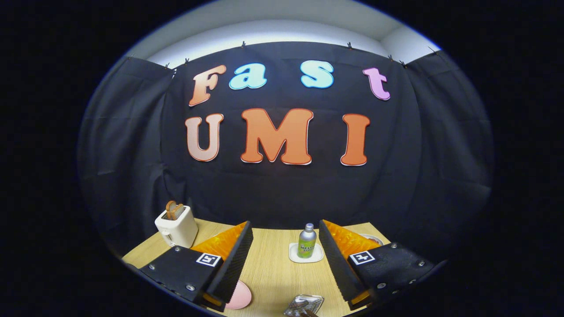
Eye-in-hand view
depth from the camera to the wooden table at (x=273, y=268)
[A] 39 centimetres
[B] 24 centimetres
A
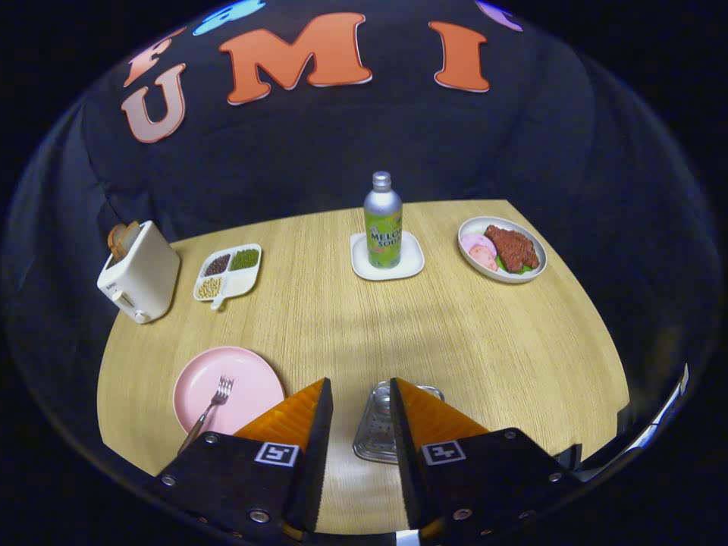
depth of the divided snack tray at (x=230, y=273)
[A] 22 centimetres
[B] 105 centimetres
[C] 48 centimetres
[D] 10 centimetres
C
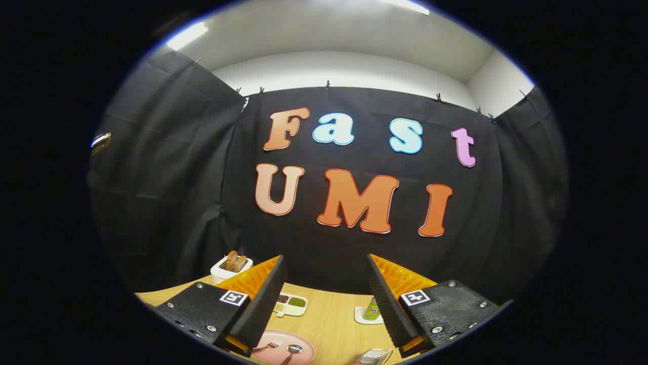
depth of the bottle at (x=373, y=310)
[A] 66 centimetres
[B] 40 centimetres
B
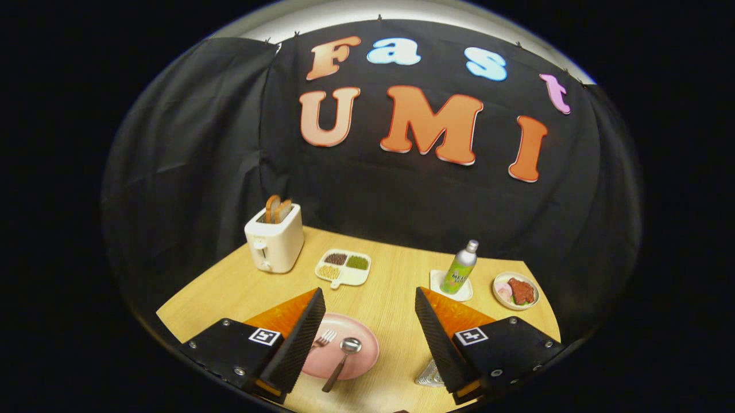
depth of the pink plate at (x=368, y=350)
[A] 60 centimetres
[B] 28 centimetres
B
